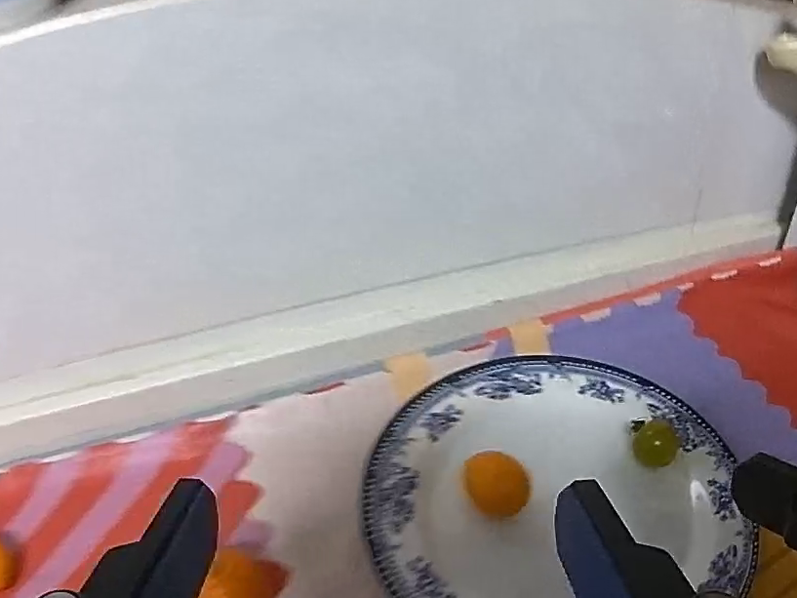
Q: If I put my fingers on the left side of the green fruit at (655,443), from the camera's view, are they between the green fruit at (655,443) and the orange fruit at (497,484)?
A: Yes
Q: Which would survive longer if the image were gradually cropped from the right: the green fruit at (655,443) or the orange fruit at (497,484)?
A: The orange fruit
